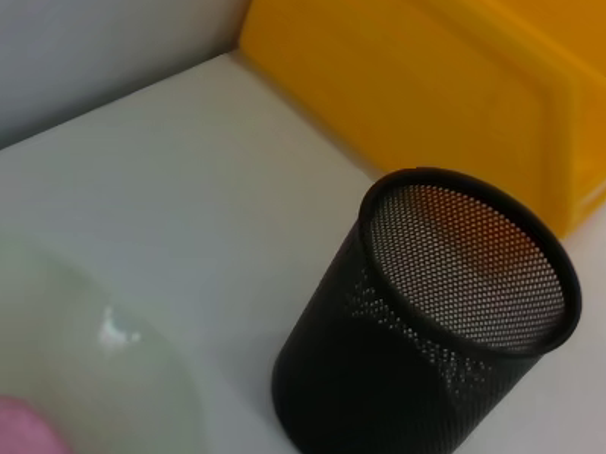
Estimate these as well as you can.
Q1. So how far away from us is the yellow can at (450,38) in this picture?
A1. Its depth is about 17.2 inches.

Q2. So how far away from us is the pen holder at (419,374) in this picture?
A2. Its depth is about 12.5 inches.

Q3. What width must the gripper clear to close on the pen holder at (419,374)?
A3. Around 3.0 inches across.

